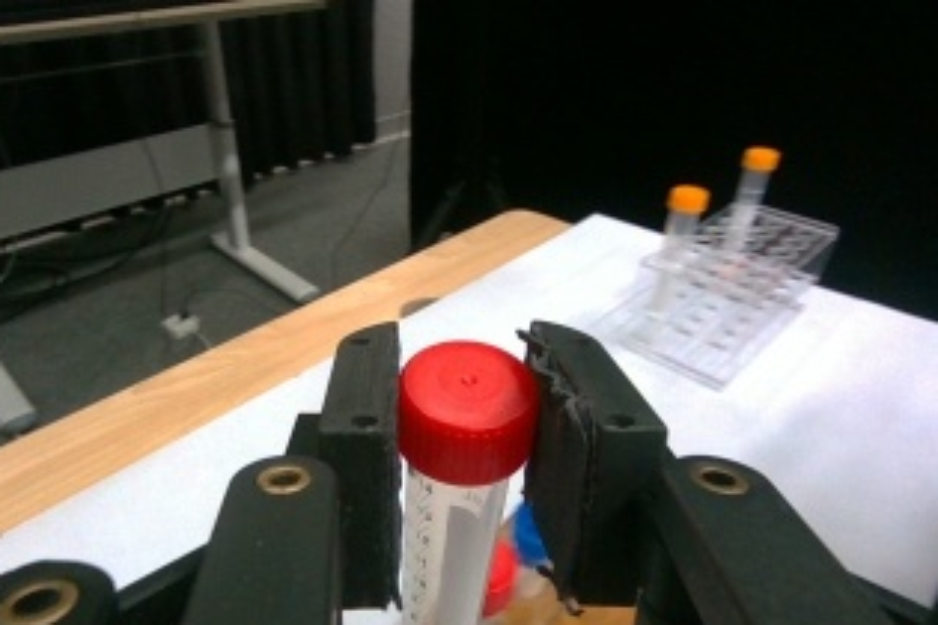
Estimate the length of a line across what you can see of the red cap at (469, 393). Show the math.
Physical size ≈ 2.0 cm
Edges: (469, 343), (469, 483)
Size in the image = 483 − 343 = 140 px
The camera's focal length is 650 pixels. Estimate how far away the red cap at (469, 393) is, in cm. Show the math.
Depth = focal length × physical size / size in the image = 650 × 2.0 / 140 = 9.3 cm
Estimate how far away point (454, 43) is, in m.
1.41
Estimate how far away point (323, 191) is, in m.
2.39
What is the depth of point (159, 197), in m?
2.21
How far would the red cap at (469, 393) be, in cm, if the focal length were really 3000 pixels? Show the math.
Depth = focal length × physical size / size in the image = 3000 × 2.0 / 140 = 42.9 cm
